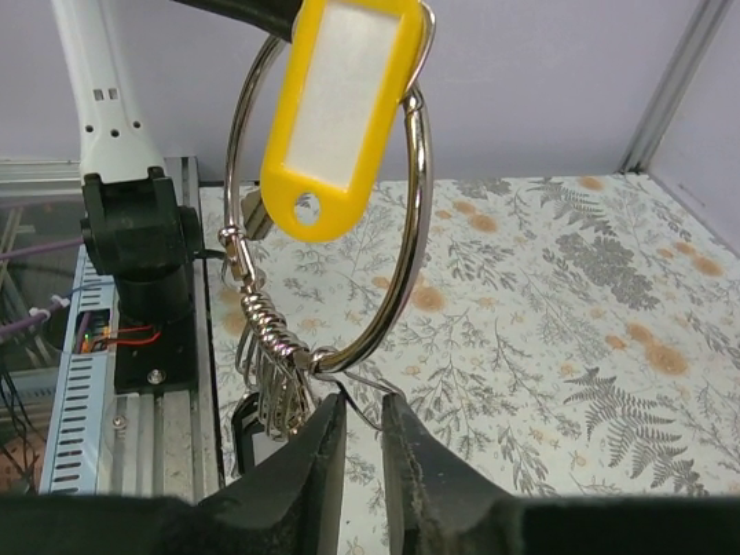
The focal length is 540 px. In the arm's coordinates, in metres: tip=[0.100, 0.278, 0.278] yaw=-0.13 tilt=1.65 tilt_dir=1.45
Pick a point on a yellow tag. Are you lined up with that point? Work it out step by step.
Yellow tag: pixel (355, 48)
Where the gripper would land if lowered straight down: below the picture
Gap right in the picture ≈ -0.010 m
Gap up in the picture ≈ 0.009 m
Picture right, in the arm's axes = (cos(yaw), sin(yaw)) = (cos(-0.13), sin(-0.13)) = (0.992, -0.130)
Picture up, in the arm's axes = (-sin(yaw), cos(yaw)) = (0.130, 0.992)
Move = gap right × picture right + gap up × picture up = -0.010 × (0.992, -0.130) + 0.009 × (0.130, 0.992) = (-0.009, 0.010) m
New position = tip + move = (0.100, 0.278) + (-0.009, 0.010) = (0.091, 0.288) m
Length of the move = √((-0.009)² + 0.010²) = 0.013 m
Lined up (within 0.02 m)? 0.013 < 0.02, so yes
